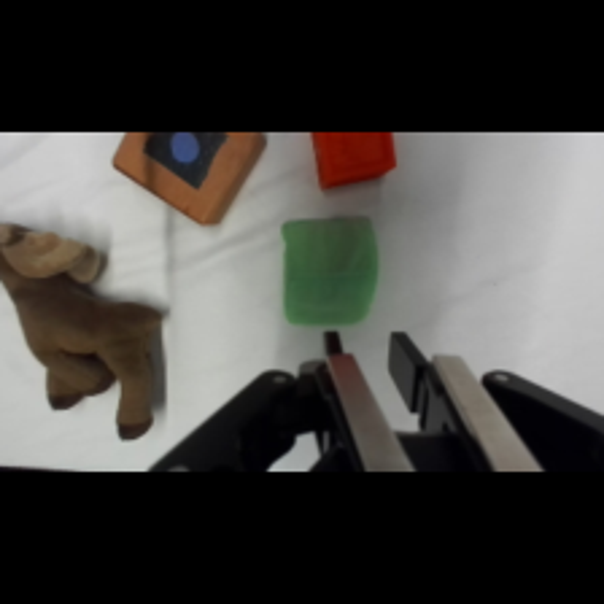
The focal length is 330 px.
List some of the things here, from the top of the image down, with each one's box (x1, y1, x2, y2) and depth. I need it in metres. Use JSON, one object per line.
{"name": "orange wooden block", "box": [113, 132, 267, 224], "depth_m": 0.263}
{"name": "red block", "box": [313, 132, 396, 189], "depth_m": 0.246}
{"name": "green block", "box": [283, 218, 378, 326], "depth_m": 0.280}
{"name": "brown stuffed animal", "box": [0, 227, 162, 440], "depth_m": 0.282}

